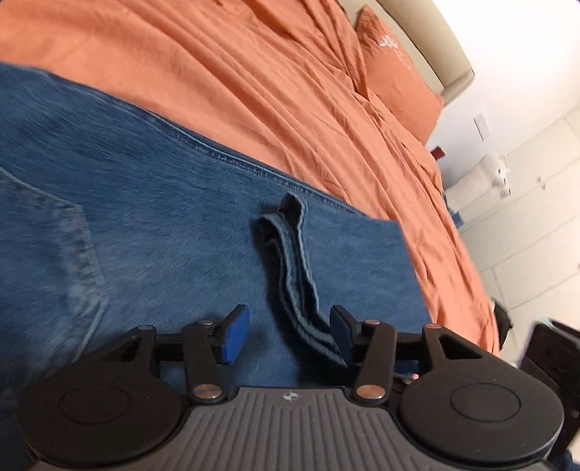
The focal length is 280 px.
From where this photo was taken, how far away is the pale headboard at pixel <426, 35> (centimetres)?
96.8

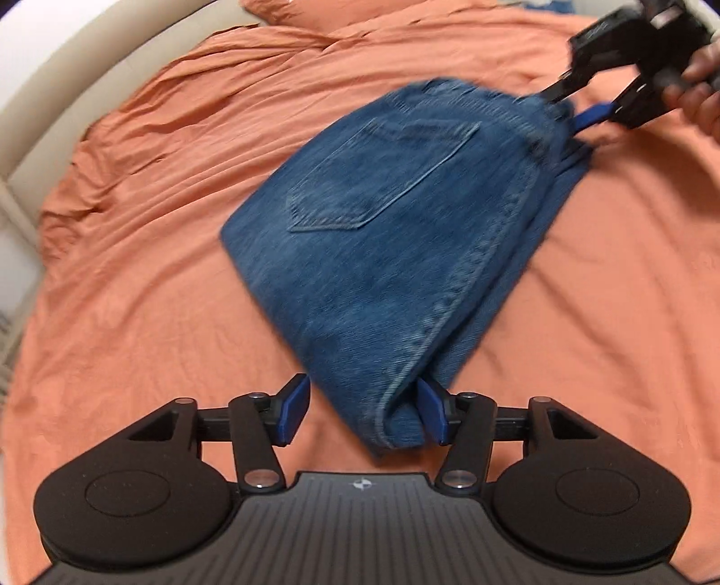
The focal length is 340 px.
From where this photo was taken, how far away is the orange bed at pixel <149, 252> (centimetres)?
36.8

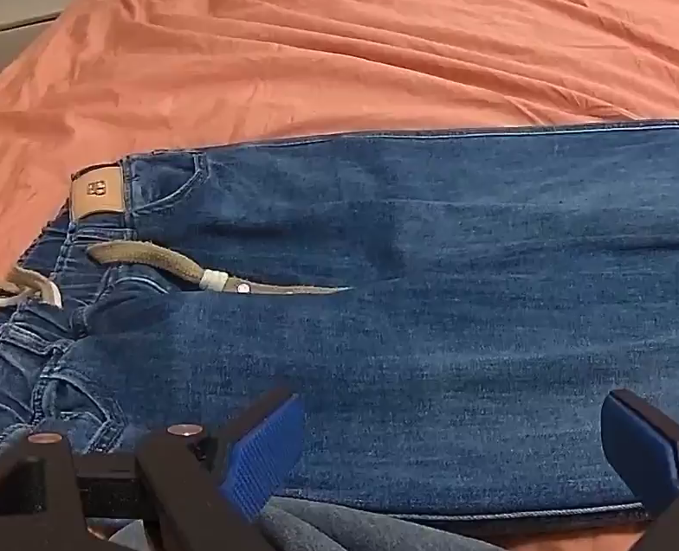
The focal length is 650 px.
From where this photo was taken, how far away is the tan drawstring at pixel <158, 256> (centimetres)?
41.9

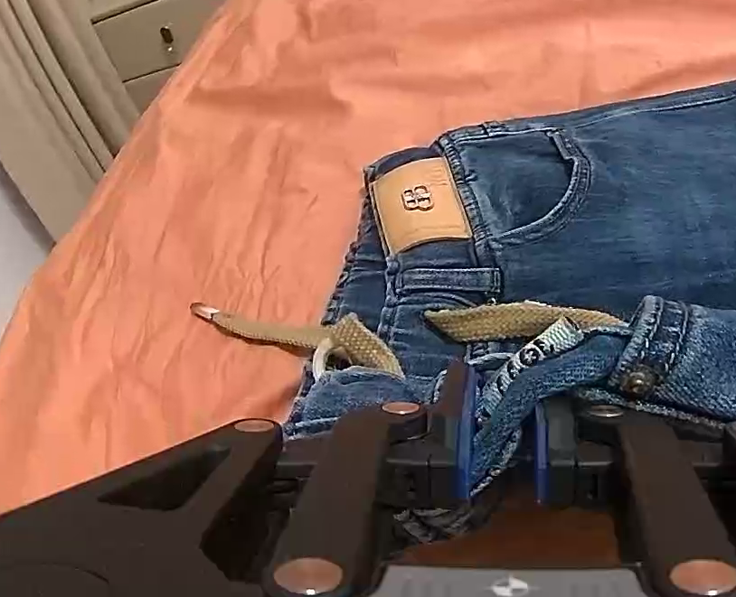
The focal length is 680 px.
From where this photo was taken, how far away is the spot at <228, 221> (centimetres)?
43.0

